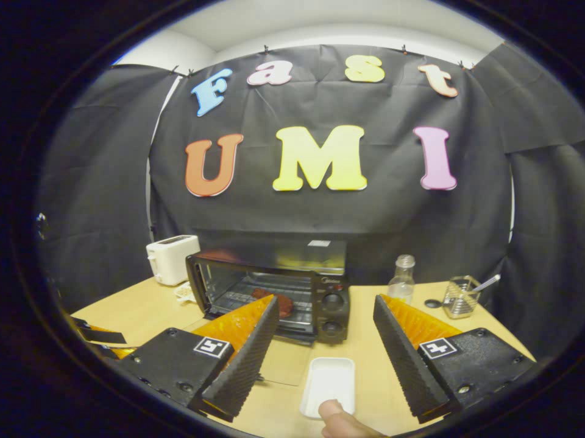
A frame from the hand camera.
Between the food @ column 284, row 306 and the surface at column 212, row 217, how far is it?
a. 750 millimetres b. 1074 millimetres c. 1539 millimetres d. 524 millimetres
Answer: d
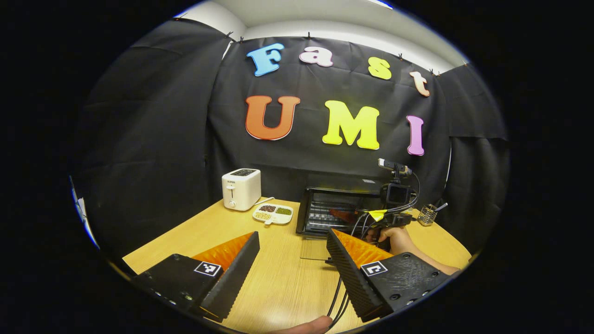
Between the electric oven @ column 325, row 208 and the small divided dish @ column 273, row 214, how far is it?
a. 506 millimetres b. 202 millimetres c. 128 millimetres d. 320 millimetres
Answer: b
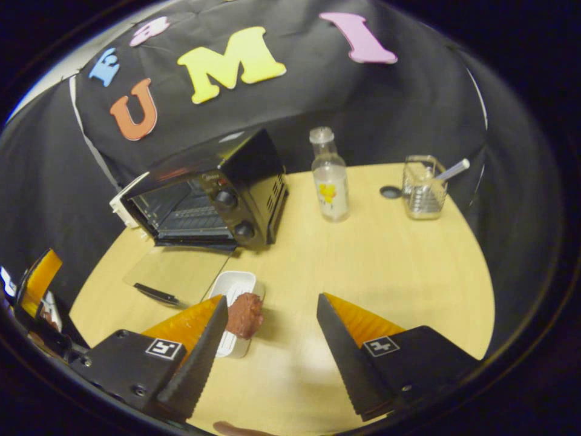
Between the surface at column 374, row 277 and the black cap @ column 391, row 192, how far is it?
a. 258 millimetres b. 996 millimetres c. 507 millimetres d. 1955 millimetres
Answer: a
